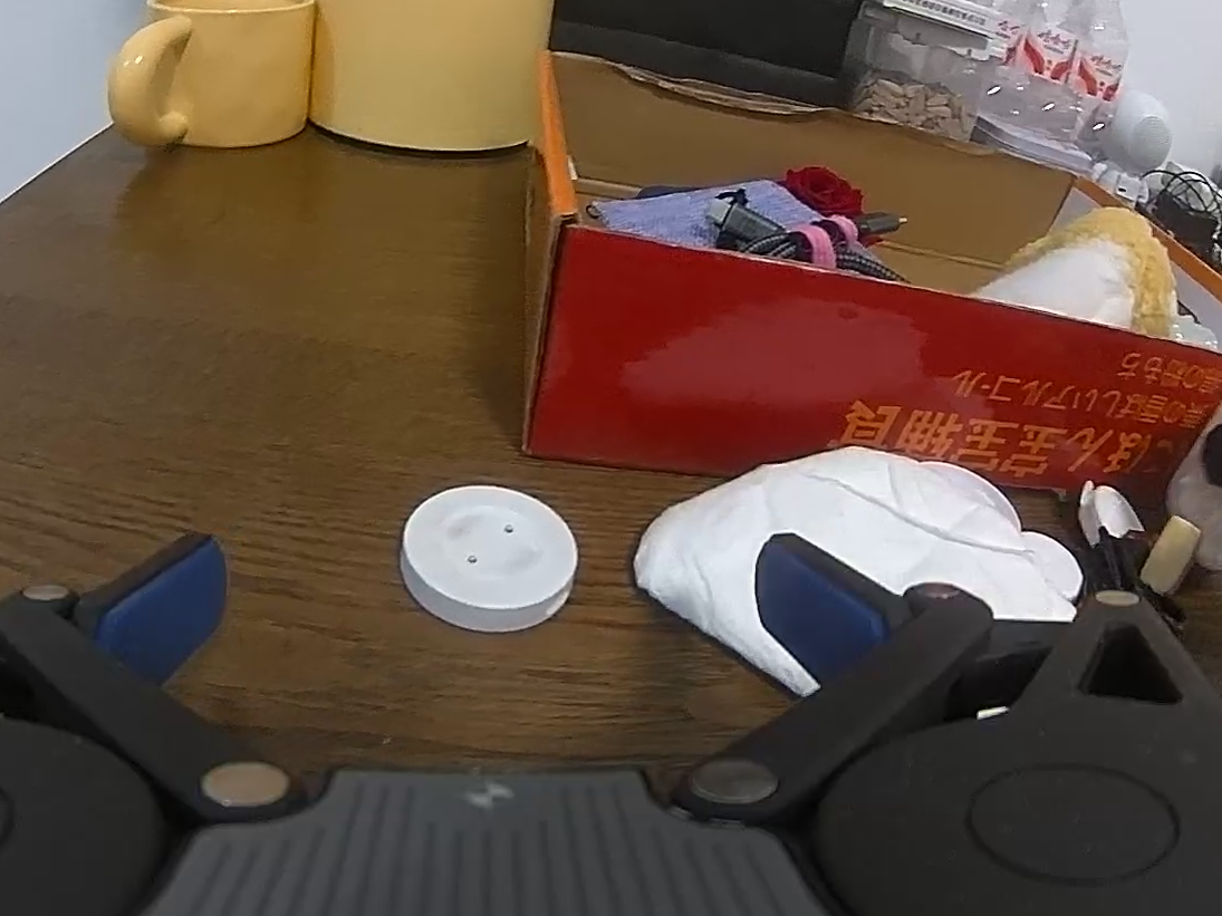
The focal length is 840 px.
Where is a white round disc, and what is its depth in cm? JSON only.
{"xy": [487, 555], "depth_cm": 18.4}
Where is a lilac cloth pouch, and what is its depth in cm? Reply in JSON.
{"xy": [666, 212], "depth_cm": 31.8}
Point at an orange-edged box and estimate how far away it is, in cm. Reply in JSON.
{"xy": [673, 358], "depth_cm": 20.9}
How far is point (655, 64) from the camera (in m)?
0.556
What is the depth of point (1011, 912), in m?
0.038
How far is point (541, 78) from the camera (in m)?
0.330
